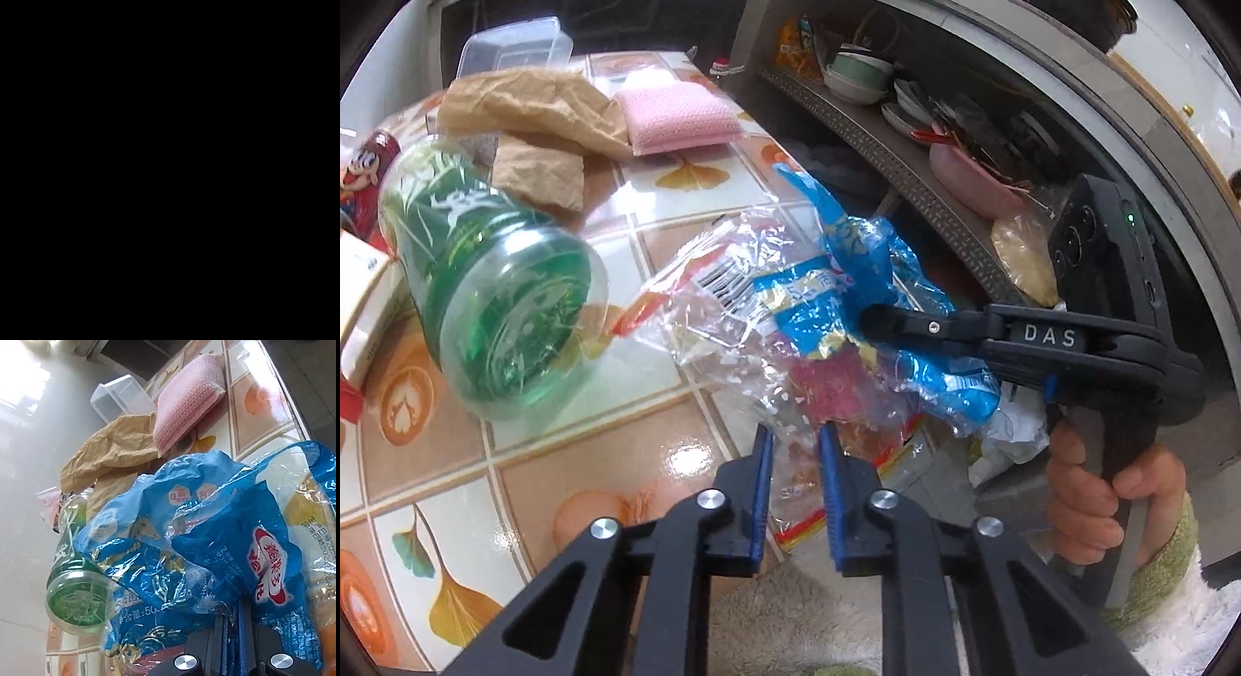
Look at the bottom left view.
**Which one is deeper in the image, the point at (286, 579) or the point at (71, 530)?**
The point at (71, 530).

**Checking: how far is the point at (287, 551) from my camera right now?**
About 0.100 m.

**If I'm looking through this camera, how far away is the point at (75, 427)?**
About 0.885 m.

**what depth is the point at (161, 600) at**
About 0.113 m.

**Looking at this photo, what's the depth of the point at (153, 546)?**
About 0.130 m.

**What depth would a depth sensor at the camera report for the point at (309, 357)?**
About 0.908 m.

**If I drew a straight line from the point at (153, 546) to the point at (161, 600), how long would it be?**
About 0.027 m.

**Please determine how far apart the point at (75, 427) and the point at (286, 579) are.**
About 0.924 m.

